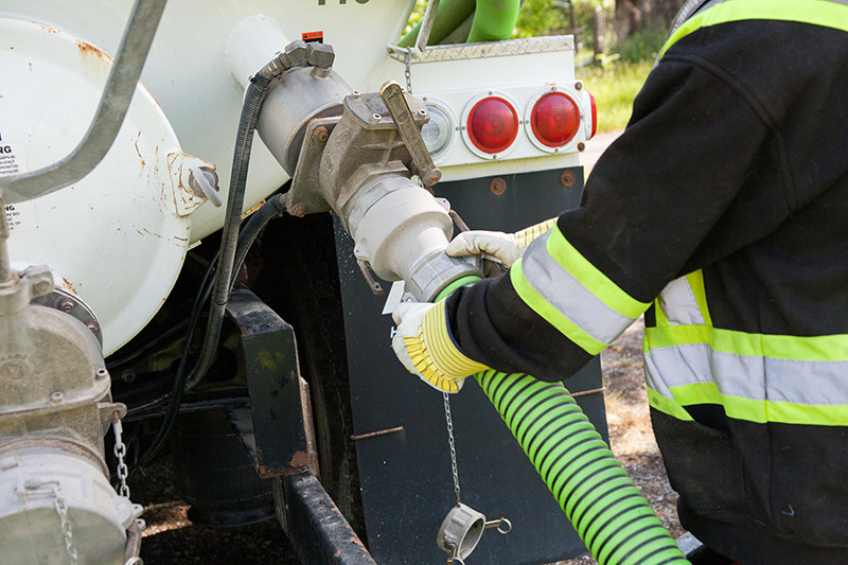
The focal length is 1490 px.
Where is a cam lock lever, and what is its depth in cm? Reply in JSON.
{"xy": [410, 131], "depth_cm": 245.3}
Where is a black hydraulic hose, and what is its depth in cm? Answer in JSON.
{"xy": [223, 262], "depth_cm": 268.7}
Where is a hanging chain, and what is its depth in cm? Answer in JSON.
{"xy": [452, 443], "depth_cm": 255.1}
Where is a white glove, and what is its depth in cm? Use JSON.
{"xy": [496, 243], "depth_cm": 240.1}
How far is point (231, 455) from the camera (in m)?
3.408
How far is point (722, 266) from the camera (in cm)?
210.1
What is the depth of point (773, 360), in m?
2.062
